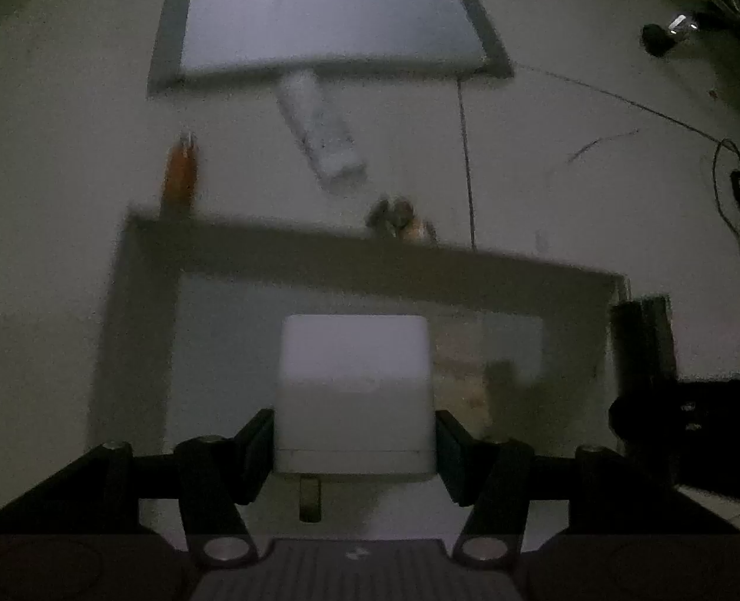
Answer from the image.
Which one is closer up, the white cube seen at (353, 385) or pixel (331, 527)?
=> Should be the white cube seen at (353, 385).
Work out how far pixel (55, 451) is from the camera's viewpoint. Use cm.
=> That's 31.8 centimeters.
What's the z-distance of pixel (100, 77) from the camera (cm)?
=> 40.8 centimeters.
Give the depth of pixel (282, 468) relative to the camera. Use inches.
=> I'd say 4.8 inches.
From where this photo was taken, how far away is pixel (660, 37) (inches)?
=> That's 21.2 inches.
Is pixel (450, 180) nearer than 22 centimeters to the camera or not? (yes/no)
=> no
